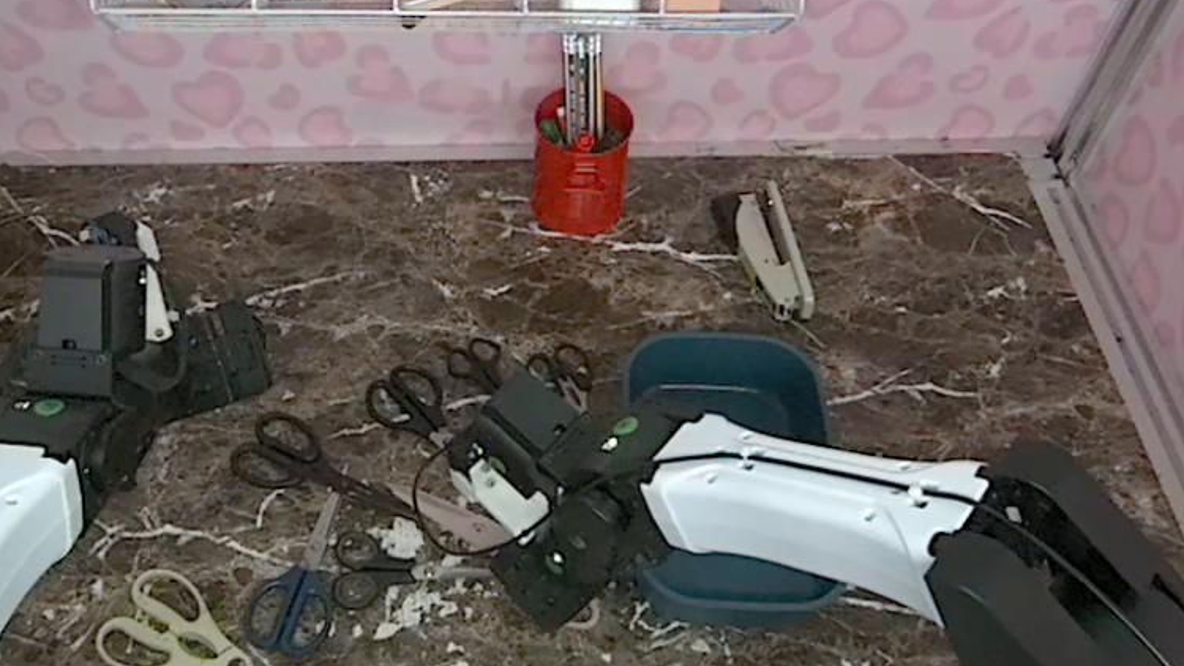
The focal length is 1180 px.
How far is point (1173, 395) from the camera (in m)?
1.094
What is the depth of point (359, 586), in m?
0.931
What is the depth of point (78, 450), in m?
0.604
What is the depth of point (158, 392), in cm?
74.2
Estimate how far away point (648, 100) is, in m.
1.212
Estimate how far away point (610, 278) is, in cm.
113.4
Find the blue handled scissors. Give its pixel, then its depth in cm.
(292, 614), 91.1 cm
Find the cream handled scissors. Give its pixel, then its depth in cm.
(174, 636), 90.2 cm
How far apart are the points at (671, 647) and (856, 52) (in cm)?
62.2
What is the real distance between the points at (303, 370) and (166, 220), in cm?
23.7
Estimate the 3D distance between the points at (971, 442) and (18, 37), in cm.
96.1
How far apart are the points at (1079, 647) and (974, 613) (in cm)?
4.5
